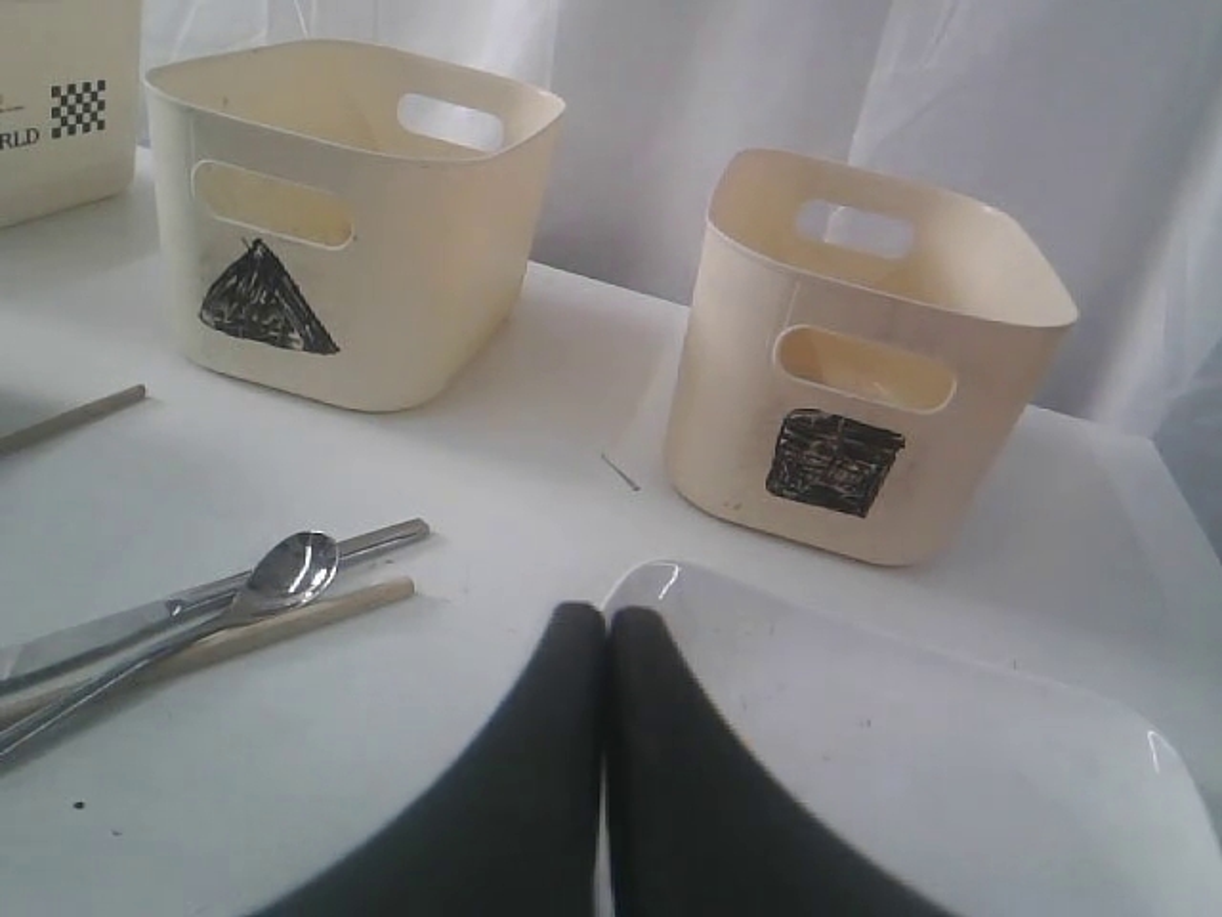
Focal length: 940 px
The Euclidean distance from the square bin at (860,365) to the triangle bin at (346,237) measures 262 millimeters.
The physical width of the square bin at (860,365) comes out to 150 millimeters.
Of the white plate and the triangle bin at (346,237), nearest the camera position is the white plate.
